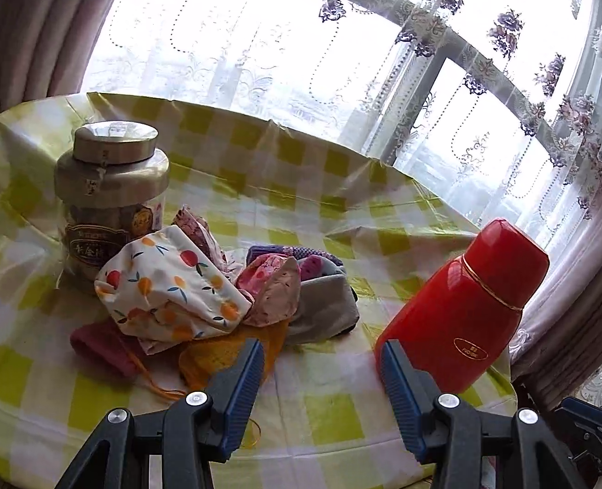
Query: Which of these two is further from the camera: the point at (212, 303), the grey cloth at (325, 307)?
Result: The grey cloth at (325, 307) is further away.
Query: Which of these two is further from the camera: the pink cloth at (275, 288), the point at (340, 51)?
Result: The point at (340, 51) is further away.
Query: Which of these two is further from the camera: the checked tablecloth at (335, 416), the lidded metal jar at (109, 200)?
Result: The checked tablecloth is further away.
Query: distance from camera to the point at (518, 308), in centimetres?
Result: It's roughly 21.8 centimetres from the lens.
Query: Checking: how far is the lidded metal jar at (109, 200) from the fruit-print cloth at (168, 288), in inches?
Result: The distance is about 3.9 inches.
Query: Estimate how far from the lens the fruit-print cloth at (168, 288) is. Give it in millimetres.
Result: That's 217 millimetres.
